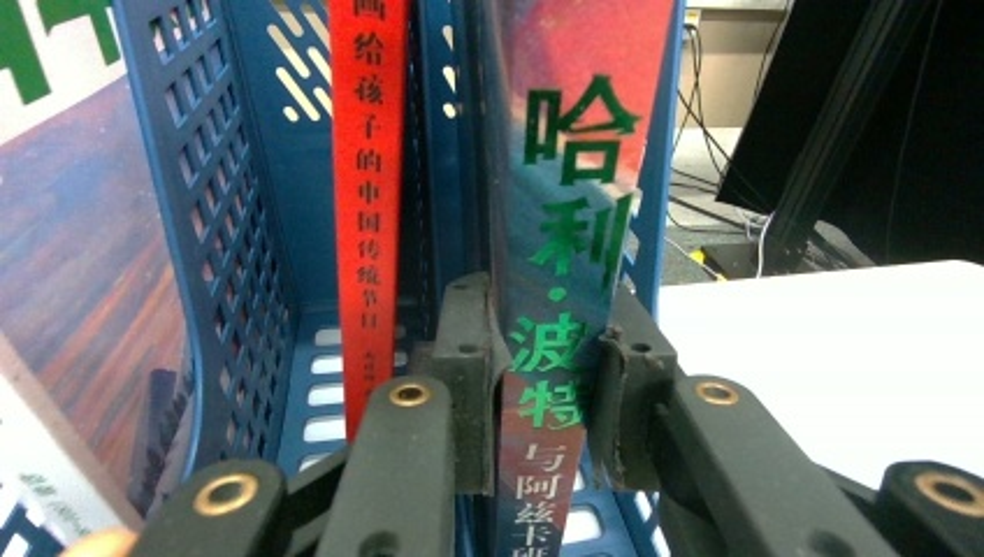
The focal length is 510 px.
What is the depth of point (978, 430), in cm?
29.3
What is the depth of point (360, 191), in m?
0.087
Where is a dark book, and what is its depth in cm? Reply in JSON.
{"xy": [569, 233], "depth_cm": 6.7}
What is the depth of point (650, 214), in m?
0.189
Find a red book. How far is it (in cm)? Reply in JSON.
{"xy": [370, 210], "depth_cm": 9.0}
